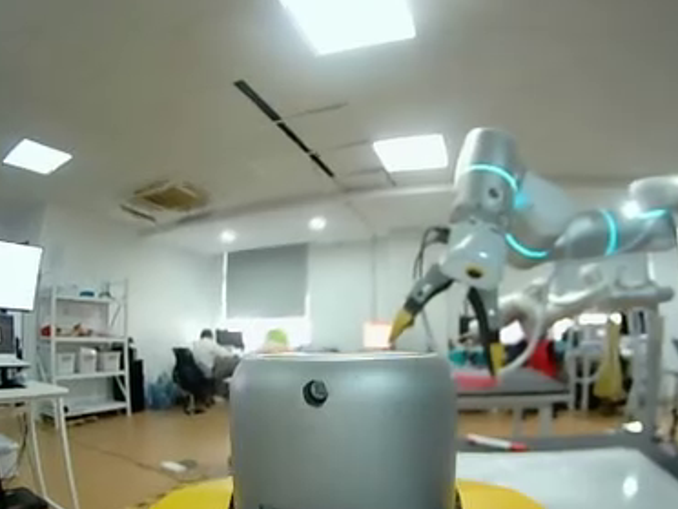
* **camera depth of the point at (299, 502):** 0.06 m.
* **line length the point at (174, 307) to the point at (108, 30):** 4.33 m.
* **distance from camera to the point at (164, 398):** 4.73 m.
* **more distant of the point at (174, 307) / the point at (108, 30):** The point at (174, 307).
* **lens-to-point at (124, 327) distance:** 4.34 m.
